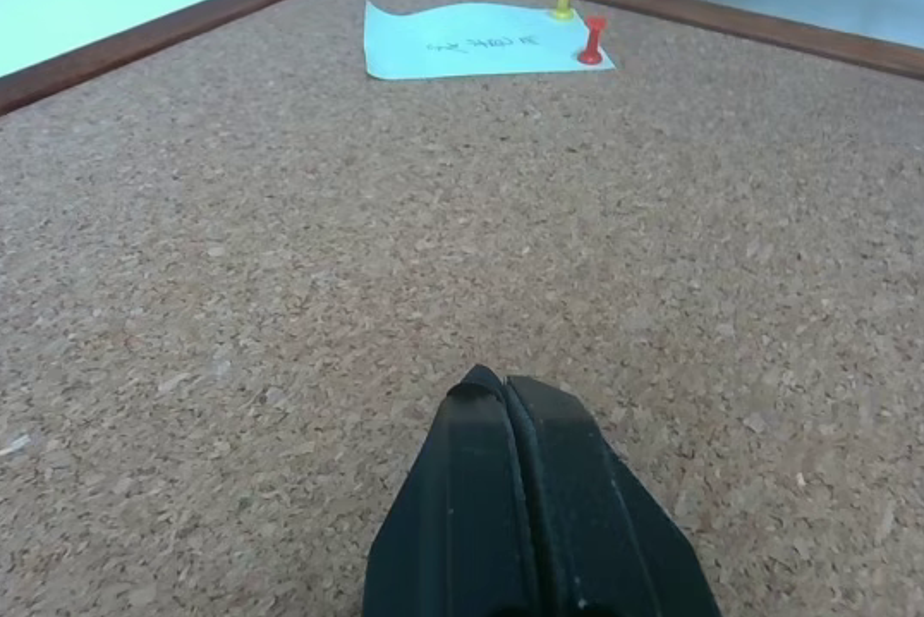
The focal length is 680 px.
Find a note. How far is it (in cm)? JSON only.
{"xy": [468, 38], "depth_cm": 22.2}
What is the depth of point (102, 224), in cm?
15.1
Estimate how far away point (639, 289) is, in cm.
13.6
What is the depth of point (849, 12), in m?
0.271
